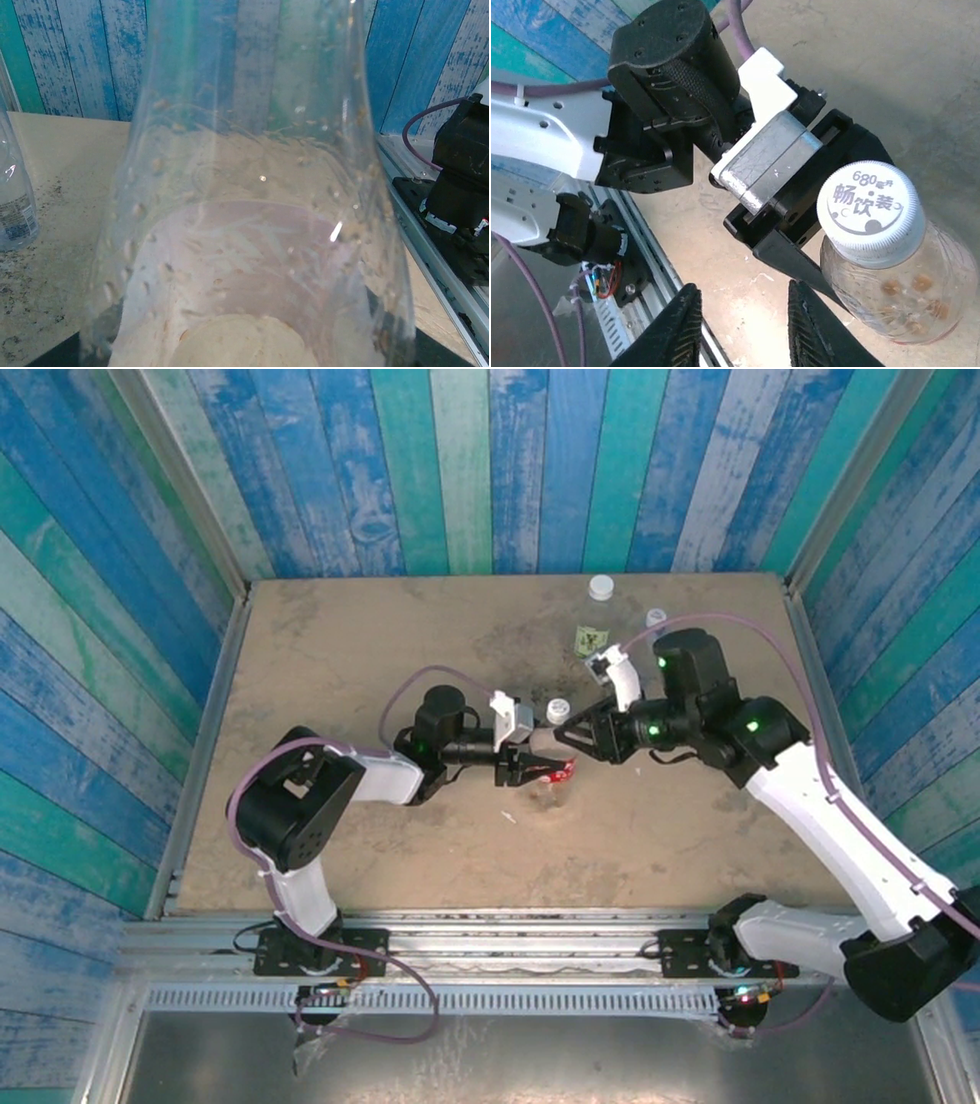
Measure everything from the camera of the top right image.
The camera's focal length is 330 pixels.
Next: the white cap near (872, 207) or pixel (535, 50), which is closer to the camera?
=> the white cap near (872, 207)
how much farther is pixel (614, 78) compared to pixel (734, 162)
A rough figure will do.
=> 2 inches
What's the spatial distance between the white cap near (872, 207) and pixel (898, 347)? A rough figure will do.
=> 11 inches
